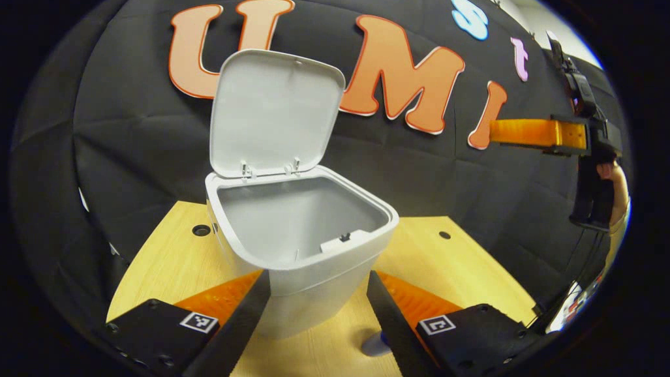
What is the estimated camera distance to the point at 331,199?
38.2cm

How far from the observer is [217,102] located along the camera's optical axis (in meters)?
0.208

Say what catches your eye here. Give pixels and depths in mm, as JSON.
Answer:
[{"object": "garbage bin", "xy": [306, 268], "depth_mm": 167}]

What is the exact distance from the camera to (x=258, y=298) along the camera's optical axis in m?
0.114

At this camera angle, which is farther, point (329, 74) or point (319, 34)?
point (319, 34)

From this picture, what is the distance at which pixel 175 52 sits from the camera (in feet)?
0.910

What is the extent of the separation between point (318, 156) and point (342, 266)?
0.240 meters

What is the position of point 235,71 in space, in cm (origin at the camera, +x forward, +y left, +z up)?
(19.6, 11.8, 16.2)

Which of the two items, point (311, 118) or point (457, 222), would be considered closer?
point (311, 118)

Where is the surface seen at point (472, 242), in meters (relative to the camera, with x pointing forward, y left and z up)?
(0.689, -0.558, -0.252)

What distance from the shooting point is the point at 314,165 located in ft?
1.256

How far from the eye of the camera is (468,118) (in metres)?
0.575

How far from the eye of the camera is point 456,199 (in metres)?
0.785

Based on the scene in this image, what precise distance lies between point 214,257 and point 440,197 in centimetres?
82.0

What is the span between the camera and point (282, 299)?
0.179 meters

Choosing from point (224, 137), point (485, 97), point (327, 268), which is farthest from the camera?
point (485, 97)

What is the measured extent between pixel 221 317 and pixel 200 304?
1.8cm

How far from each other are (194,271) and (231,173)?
0.327m
